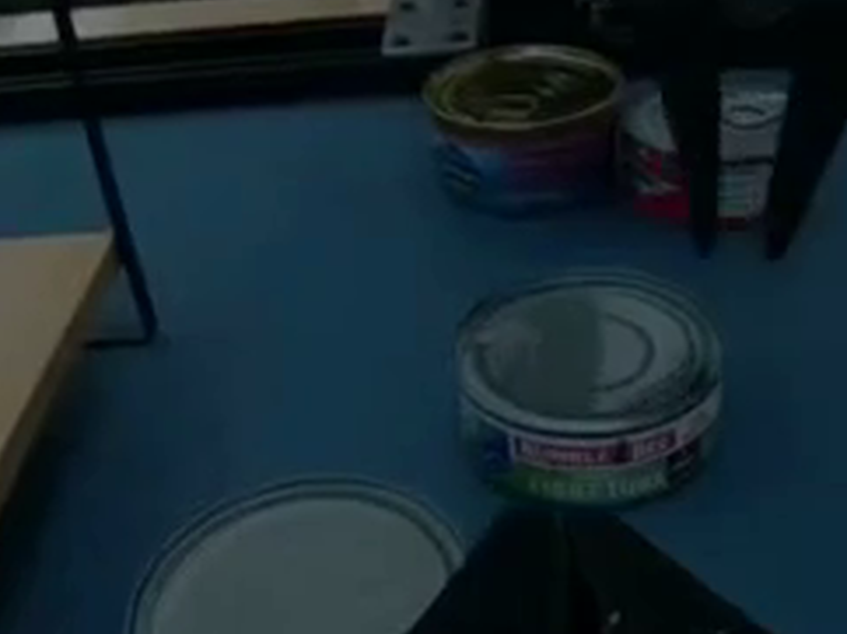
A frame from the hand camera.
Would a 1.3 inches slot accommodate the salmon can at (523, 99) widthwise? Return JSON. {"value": false}
